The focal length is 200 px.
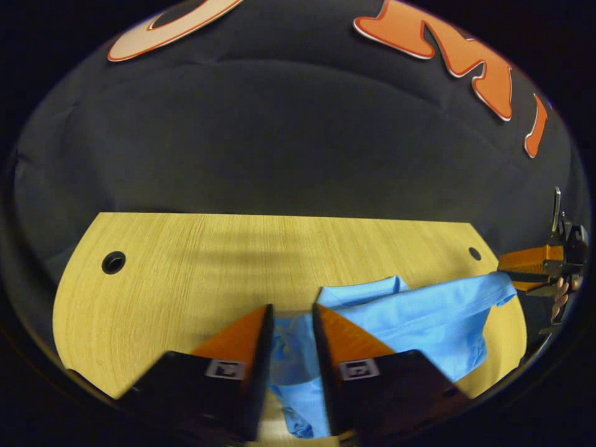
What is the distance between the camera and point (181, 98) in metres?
0.169

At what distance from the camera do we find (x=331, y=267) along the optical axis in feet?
1.043

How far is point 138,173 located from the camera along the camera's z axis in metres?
0.246

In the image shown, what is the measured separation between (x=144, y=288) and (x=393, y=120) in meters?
0.472

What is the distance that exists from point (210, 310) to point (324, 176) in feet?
0.946

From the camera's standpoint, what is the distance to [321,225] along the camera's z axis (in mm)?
396

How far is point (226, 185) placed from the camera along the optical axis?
311 mm

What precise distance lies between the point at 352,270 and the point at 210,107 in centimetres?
35.0

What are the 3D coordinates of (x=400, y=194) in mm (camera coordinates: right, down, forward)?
(209, -68, 366)

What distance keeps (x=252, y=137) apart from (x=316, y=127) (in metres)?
0.088

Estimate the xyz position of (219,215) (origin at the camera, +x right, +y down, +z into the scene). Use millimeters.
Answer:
(-156, -20, 372)

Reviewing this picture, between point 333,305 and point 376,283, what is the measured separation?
0.089 metres

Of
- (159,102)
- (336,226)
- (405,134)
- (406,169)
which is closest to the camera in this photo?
(159,102)

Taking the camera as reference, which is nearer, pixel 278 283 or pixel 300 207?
pixel 278 283

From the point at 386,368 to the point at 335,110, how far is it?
0.938 ft

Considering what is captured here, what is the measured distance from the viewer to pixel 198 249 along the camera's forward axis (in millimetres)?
304

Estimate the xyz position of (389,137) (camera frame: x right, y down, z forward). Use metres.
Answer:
(0.144, -0.154, 0.262)

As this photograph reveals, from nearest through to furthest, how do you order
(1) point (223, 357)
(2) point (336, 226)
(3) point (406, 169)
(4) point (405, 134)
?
(1) point (223, 357) → (4) point (405, 134) → (3) point (406, 169) → (2) point (336, 226)

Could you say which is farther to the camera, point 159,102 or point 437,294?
point 437,294

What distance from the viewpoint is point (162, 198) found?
0.309 m

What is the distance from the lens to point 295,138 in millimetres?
252

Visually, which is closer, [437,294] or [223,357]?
[223,357]

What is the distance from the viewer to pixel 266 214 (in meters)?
0.389
